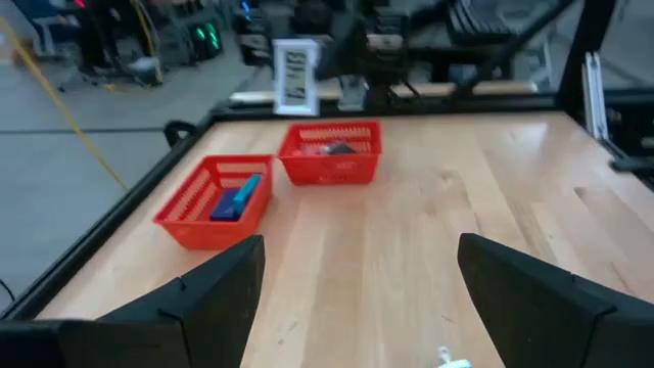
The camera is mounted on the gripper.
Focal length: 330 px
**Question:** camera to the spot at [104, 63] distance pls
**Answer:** ~4.01 m

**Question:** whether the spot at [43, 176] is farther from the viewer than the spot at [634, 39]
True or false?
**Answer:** False

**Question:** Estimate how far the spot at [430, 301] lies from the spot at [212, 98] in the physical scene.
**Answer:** ~3.38 m

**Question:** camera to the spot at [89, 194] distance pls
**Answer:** ~2.10 m

